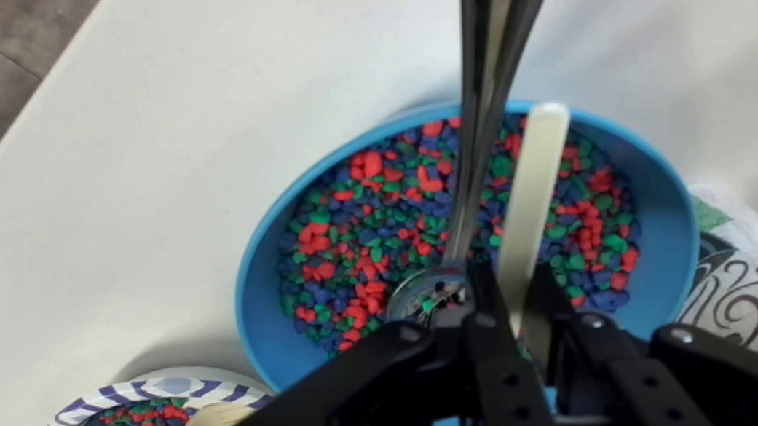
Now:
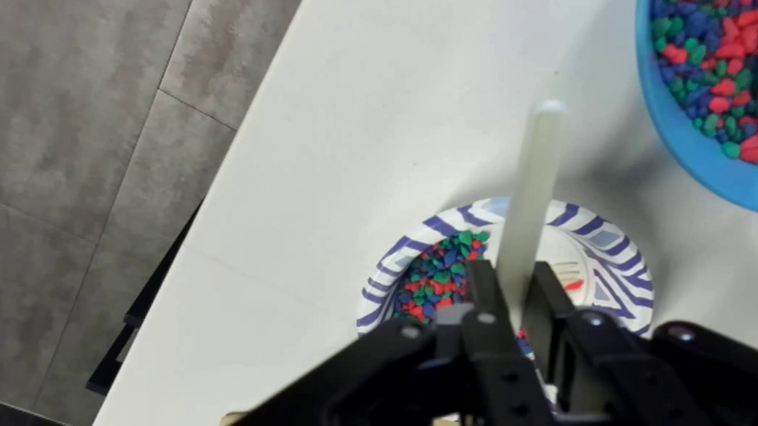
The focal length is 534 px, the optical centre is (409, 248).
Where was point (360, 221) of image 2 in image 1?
[53, 360]
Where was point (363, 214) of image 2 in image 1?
[55, 355]
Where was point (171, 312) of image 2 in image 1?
out of view
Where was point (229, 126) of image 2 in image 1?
[37, 77]
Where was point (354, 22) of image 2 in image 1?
[27, 216]
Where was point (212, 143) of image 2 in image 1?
[13, 90]
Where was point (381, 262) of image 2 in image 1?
[54, 420]
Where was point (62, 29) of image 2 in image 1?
out of view
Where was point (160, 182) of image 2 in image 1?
out of view
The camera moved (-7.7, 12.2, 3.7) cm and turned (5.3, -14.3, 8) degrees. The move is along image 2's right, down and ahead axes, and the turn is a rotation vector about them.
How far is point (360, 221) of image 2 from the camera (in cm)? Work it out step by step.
Same point in image 1: (53, 360)
Lens distortion: small
With the camera's turn undone = (53, 360) rotated by (-5.3, 14.3, -8) degrees = (234, 432)
Parallax in y = 432 − 221 = 211 px
Pixels from centre = 432 − 248 = 184 px
Depth = (focal length × move down − pixels from centre × move ahead) / parallax = (534 × 12.2 − 184 × 3.7) / 211 = (6514.8 − 680.8) / 211 = 5834 / 211 = 27.6 cm
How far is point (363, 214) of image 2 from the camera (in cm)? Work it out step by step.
Same point in image 1: (55, 355)
Lens distortion: small
With the camera's turn undone = (55, 355) rotated by (-5.3, 14.3, -8) degrees = (235, 427)
Parallax in y = 427 − 214 = 213 px
Pixels from centre = 427 − 248 = 179 px
Depth = (focal length × move down − pixels from centre × move ahead) / parallax = (534 × 12.2 − 179 × 3.7) / 213 = (6514.8 − 662.3) / 213 = 5852.5 / 213 = 27.5 cm
